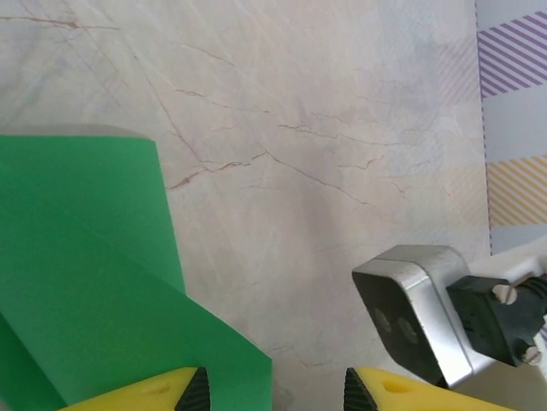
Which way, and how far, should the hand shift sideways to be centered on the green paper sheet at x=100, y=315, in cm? left: 4.0
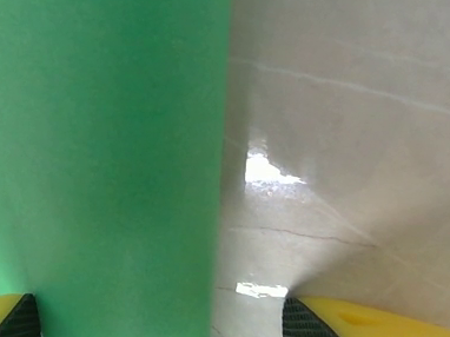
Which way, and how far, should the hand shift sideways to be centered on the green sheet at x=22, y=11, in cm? left: 2.3
